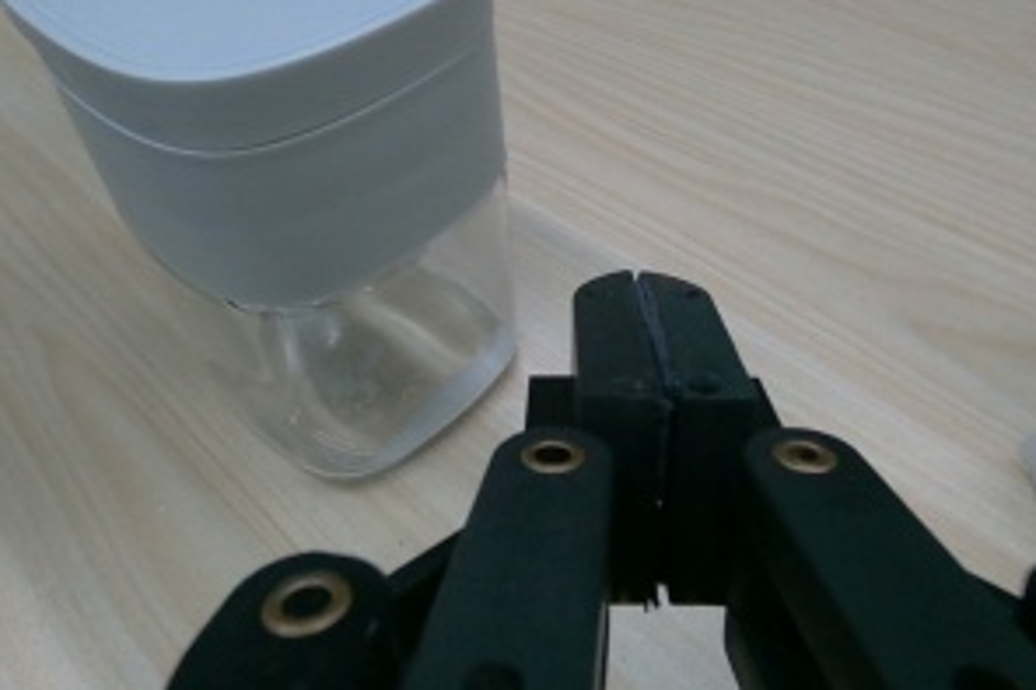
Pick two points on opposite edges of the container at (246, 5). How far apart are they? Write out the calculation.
Physical span ≈ 7.5 cm
Edge pixels: (134, 232), (492, 32)
Span in the image = √((492 − 134)² + (232 − 32)²) = 410 px
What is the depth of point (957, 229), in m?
0.258
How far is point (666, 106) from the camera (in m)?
0.308
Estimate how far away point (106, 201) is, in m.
0.265
